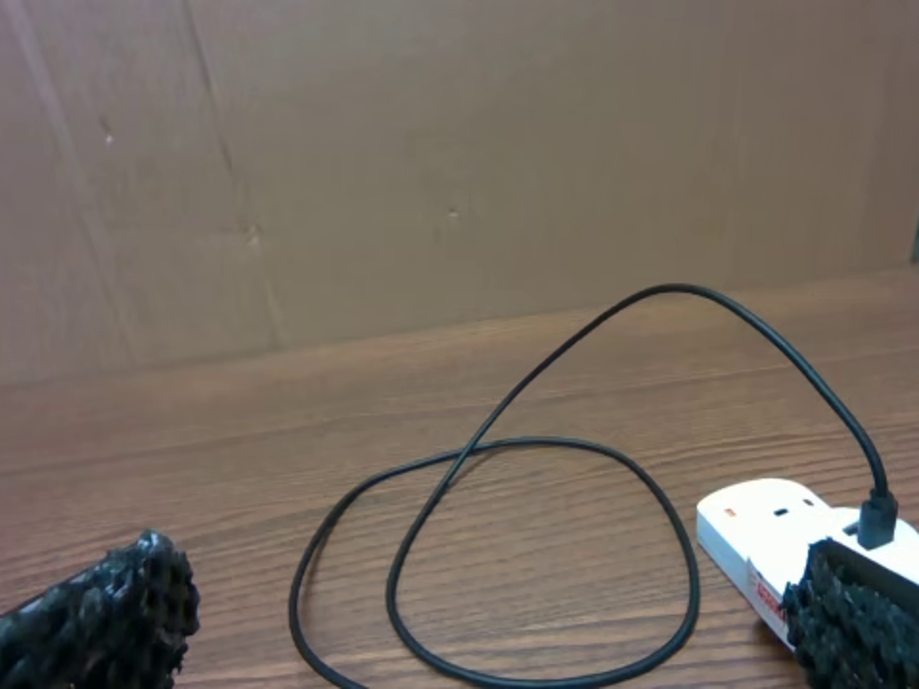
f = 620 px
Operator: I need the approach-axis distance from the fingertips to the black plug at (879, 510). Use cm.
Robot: 12.5cm
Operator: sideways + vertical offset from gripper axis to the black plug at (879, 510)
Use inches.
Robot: 5.9in to the right, 3.6in down
